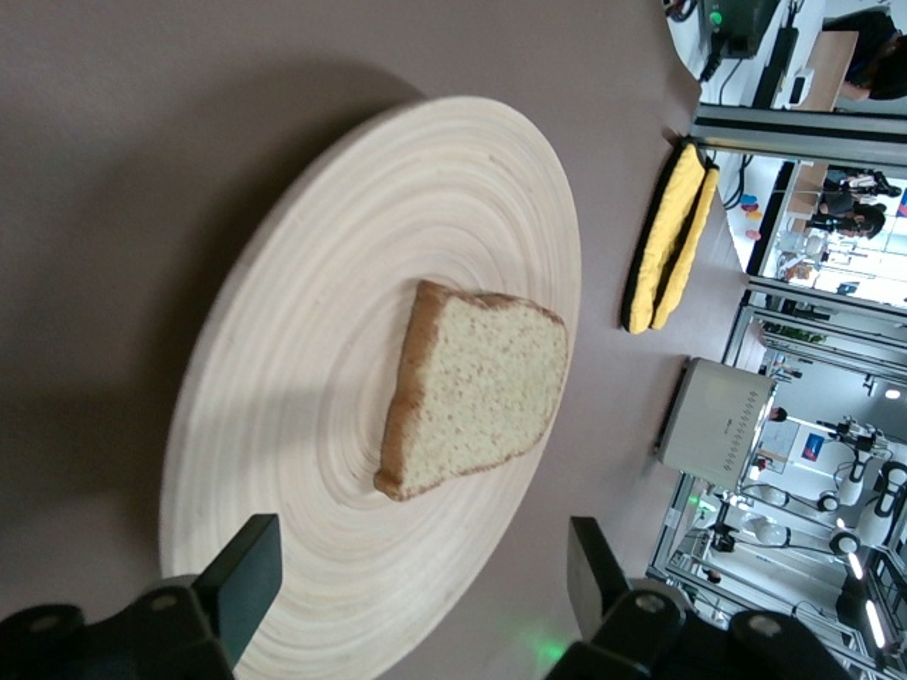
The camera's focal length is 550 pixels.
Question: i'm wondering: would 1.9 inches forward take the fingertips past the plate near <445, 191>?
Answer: no

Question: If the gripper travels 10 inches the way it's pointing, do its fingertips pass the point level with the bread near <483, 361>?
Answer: yes

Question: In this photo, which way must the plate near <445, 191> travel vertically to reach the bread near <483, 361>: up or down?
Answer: down

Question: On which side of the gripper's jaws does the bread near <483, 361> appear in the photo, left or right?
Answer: right

